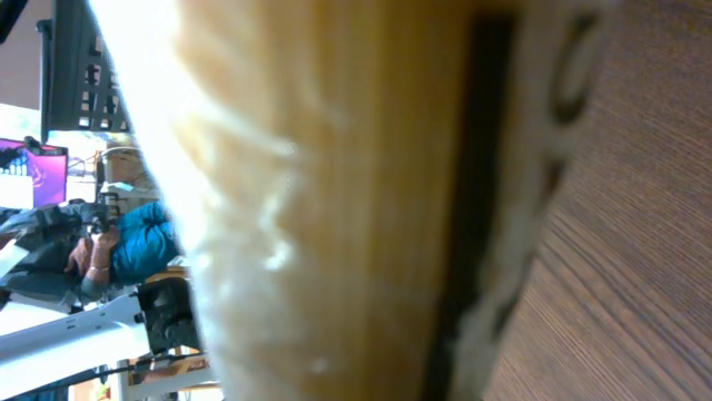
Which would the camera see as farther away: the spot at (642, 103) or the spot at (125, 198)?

The spot at (125, 198).

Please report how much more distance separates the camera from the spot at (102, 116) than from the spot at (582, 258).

~0.240 m.

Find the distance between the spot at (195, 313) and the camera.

~0.455 m.

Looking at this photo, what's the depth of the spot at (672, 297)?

~0.197 m.

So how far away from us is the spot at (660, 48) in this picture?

~0.209 m.

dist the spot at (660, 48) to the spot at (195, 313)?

~0.509 m.

